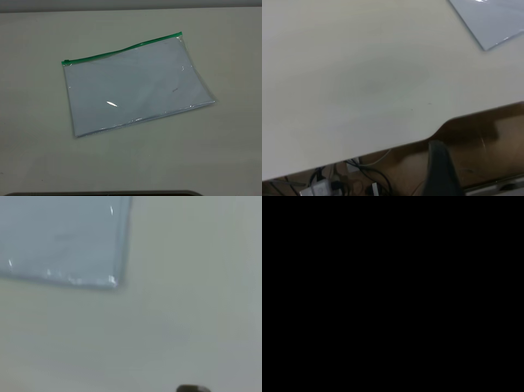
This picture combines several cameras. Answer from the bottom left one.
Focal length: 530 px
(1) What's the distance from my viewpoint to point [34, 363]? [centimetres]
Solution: 50.4
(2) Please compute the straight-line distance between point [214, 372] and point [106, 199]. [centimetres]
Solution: 23.5
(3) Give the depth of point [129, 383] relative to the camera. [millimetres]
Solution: 508
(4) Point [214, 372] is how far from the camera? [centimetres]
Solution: 52.7
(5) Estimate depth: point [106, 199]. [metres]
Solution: 0.620
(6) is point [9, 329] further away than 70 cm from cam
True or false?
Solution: false
